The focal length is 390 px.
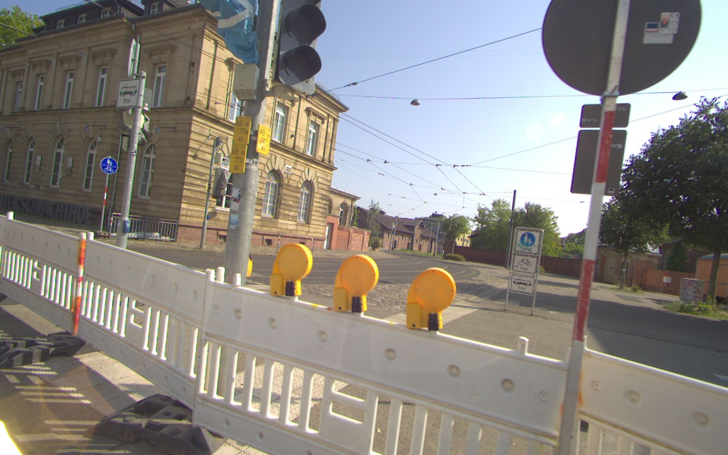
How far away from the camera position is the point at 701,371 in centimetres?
602

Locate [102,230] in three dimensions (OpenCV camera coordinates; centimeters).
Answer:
(-1186, 13, 1747)

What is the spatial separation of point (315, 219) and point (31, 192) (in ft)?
55.4

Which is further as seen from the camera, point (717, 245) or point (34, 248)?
point (717, 245)

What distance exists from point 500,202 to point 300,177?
144 feet

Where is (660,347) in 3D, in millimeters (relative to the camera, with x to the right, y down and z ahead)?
(6021, 2348, 7825)

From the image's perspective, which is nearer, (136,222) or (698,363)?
(698,363)

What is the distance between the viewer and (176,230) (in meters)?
17.4

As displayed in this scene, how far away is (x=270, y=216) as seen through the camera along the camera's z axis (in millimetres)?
23278

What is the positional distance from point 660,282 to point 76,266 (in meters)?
41.4

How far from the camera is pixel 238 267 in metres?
2.76

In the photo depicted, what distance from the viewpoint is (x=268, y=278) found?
10095 millimetres

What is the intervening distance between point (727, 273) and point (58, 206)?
117ft

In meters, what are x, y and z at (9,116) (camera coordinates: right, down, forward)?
(-23.29, -6.98, 25.45)

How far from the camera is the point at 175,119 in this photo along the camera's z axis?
18.1 meters

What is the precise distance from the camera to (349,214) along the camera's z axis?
138 ft

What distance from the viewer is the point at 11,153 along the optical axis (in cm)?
2656

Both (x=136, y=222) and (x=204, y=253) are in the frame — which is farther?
(x=136, y=222)

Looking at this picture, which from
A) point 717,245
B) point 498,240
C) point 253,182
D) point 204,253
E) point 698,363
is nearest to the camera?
point 253,182

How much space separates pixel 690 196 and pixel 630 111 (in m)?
19.5

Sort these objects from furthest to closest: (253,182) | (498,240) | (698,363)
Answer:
(498,240) > (698,363) > (253,182)

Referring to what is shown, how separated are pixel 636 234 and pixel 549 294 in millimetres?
14247

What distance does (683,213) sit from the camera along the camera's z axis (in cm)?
1601
